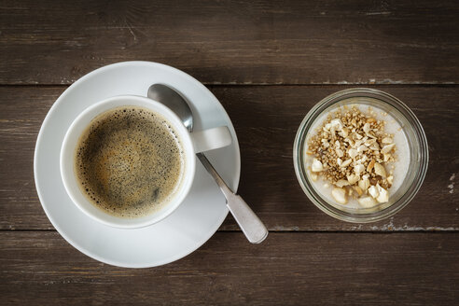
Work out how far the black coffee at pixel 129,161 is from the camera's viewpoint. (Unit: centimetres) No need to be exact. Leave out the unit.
47
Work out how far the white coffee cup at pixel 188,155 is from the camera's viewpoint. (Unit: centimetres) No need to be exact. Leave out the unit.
44
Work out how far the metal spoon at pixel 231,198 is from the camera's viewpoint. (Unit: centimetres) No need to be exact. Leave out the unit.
46
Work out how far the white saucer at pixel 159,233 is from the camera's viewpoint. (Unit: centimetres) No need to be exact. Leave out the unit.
48
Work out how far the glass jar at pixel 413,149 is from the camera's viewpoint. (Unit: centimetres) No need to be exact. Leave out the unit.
49
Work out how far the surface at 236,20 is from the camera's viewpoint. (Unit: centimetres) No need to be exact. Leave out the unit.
51
